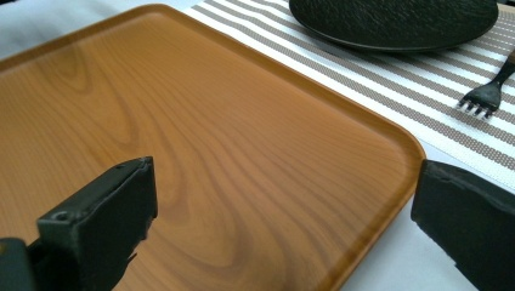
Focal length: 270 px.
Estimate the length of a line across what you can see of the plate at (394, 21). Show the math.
Real span ≈ 17.2 cm
Opposite edges: (303, 25), (493, 25)
Apparent span = 493 - 303 = 190 px
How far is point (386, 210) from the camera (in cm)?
15.6
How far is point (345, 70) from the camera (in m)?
0.25
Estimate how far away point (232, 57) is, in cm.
27.1
